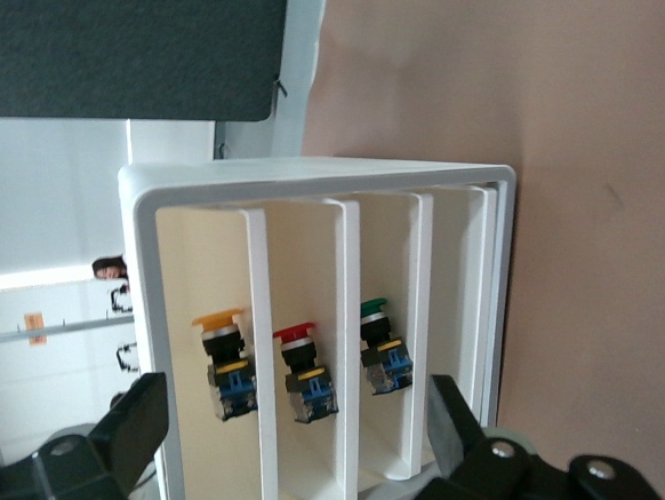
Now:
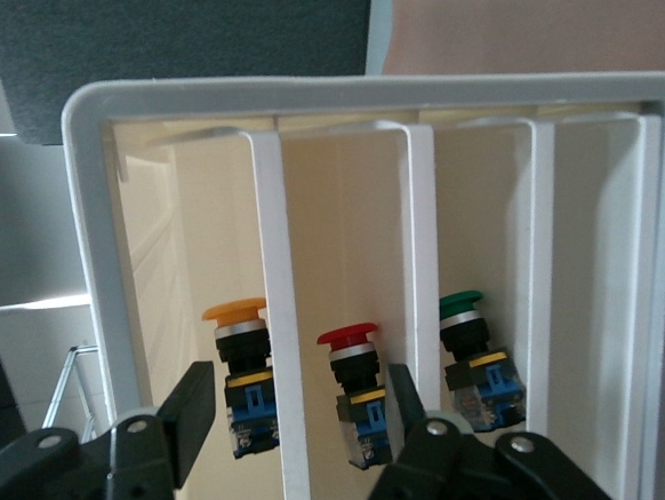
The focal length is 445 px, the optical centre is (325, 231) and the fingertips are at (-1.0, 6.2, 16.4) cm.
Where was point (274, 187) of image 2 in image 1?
[260, 244]
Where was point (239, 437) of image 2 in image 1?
[225, 406]
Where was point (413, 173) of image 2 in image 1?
[346, 232]
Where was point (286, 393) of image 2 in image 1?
[264, 375]
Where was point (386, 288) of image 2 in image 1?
[322, 298]
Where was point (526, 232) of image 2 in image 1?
[414, 262]
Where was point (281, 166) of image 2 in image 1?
[265, 230]
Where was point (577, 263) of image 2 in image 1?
[448, 278]
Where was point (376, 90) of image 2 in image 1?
[325, 185]
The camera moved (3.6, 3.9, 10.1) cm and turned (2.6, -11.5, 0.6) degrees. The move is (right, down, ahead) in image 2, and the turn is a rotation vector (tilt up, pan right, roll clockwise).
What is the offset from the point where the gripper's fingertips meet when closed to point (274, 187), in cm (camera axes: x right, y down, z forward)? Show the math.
Match in image 1: (260, 244)
Lens distortion: small
With the camera's turn undone = (260, 244) rotated by (-2.6, 11.5, -0.6) degrees = (350, 264)
Parallax in y = 264 − 187 = 77 px
Pixels from centre = 264 − 231 = 33 px
Depth = (focal length × move down − pixels from centre × move ahead) ÷ parallax = (445 × 3.9 − 33 × 10.1) ÷ 77 = (1735.5 − 333.3) ÷ 77 = 1402.2 ÷ 77 = 18.2 cm
Right of the camera = (x − centre x) × depth ÷ focal length = (274 − 325) × 18.2 ÷ 445 = -2.1 cm
Down from the camera = (y − centre y) × depth ÷ focal length = (187 − 231) × 18.2 ÷ 445 = -1.8 cm
From the fingertips = (right, down, depth) − fingertips = (-2.1, -1.8, 18.2) − (-1.0, 6.2, 16.4) = (-1.1, -8.0, 1.8) cm
Would the fingertips close on that exact spot? no
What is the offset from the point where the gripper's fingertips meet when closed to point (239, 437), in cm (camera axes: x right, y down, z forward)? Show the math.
Match in image 1: (225, 406)
Lens distortion: small
With the camera's turn undone = (225, 406) rotated by (-2.6, 11.5, -0.6) degrees = (317, 426)
Parallax in x = 317 − 239 = 78 px
Pixels from centre = 317 − 325 = -8 px
Depth = (focal length × move right − pixels from centre × move ahead) ÷ parallax = (445 × 3.6 − (-8) × 10.1) ÷ 78 = (1602 − (-80.8)) ÷ 78 = 1682.8 ÷ 78 = 21.6 cm
Right of the camera ≈ -4.2 cm
Down from the camera ≈ 10.1 cm
From the fingertips = (right, down, depth) − fingertips = (-4.2, 10.1, 21.6) − (-1.0, 6.2, 16.4) = (-3.2, 3.9, 5.2) cm
Would the fingertips close on that exact spot? no
